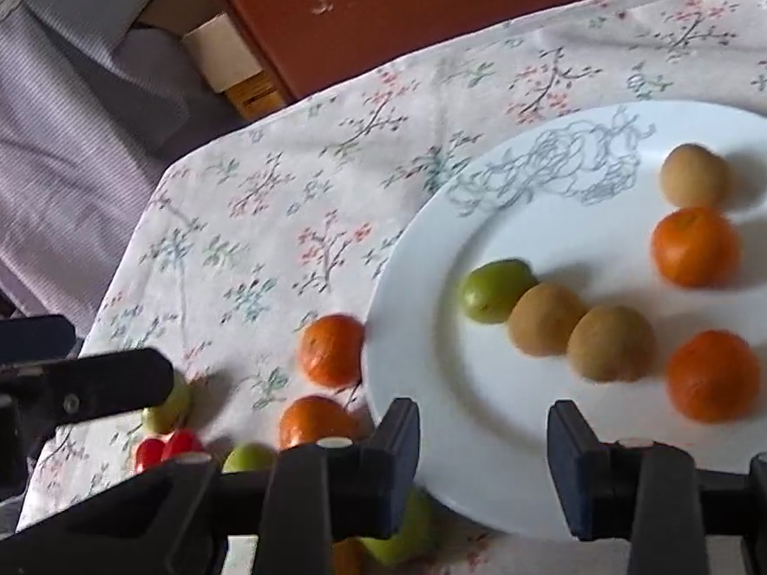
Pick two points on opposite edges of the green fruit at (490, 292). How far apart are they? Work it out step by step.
Real size ≈ 3.0 cm
Edge pixels: (469, 318), (518, 258)
Size in the image = √((518 - 469)² + (318 - 258)²) = 77 px
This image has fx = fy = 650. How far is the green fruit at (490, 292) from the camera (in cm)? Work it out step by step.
Depth = focal length · real size / size in the image = 650 · 3.0 / 77 = 25.3 cm
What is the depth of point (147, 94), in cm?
56.4
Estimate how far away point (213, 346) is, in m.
0.329
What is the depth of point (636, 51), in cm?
33.0
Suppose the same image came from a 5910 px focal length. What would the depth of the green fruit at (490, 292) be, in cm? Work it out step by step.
Depth = focal length · real size / size in the image = 5910 · 3.0 / 77 = 230.3 cm
